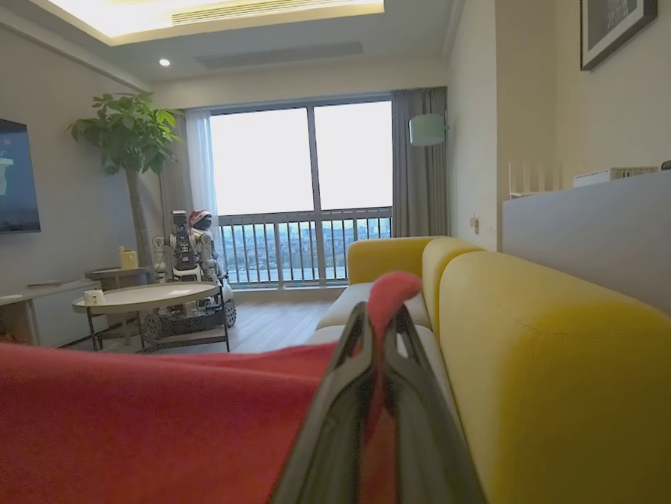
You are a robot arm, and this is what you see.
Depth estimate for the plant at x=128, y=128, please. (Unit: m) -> 3.26 m from the camera.
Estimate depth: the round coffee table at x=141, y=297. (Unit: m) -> That's 2.23 m.
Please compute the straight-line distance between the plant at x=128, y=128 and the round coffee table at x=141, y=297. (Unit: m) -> About 1.73 m, straight-line.
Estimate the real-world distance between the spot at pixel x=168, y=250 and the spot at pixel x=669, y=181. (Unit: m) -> I'd say 3.06 m.
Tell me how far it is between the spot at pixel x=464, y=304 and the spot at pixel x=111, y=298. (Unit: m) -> It's about 2.08 m.
